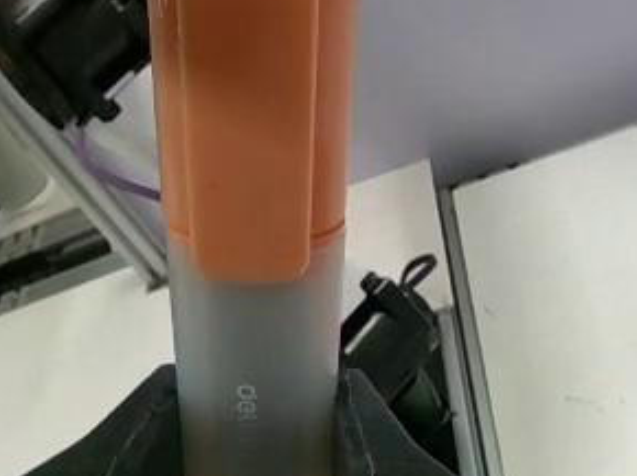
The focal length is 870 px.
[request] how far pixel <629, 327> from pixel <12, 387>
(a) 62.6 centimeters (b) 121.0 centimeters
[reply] a
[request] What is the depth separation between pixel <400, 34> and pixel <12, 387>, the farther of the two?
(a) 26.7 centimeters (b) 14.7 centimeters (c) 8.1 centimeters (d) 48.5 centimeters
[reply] b
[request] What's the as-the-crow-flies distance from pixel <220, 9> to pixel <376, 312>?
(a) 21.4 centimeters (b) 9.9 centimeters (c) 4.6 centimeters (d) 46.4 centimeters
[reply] d
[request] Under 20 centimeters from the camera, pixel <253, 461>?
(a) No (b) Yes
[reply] b
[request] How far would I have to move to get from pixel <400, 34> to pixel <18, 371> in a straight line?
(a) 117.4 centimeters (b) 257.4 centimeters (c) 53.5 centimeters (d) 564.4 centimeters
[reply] c
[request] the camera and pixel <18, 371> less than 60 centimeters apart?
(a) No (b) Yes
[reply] a
